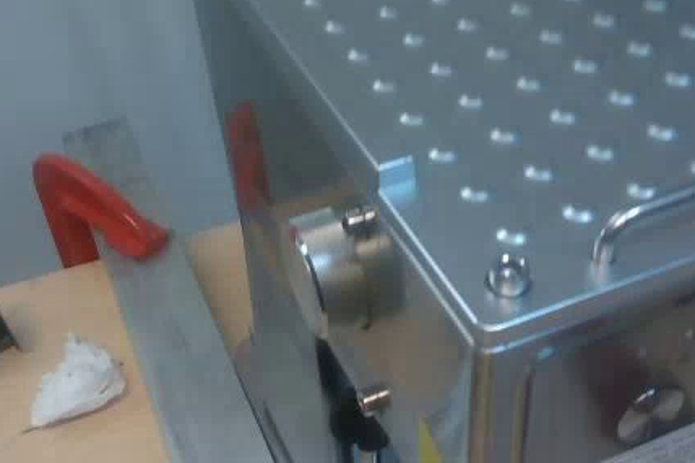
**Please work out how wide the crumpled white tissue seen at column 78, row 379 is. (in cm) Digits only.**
3.9

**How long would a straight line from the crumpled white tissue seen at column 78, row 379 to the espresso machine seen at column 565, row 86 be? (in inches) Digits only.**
16.5

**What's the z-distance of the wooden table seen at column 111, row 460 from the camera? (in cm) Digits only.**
58.6

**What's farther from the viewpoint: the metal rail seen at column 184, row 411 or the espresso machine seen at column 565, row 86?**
metal rail

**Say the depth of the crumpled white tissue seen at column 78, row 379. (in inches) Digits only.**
23.6

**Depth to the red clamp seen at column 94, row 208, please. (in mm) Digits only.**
655

